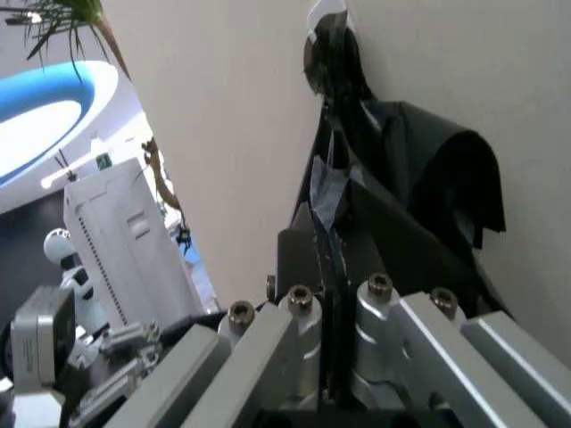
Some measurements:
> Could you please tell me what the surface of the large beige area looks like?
It looks plain and smooth, with no obvious pattern.
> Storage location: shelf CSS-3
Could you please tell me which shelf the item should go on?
Shelf CSS-3
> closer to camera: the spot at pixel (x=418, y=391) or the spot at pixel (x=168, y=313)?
the spot at pixel (x=418, y=391)
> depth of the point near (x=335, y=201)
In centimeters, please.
~12.3 cm
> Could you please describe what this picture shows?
A metal robotic gripper with black fingertips is in front of a plain beige surface, with some crumpled black material near its tips and a plant, a white cabinet-like object and a bright ceiling light in the background.
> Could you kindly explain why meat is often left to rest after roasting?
Resting lets the juices settle back through the meat, so it stays moister when it is sliced.
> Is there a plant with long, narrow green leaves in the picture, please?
Yes, there is.
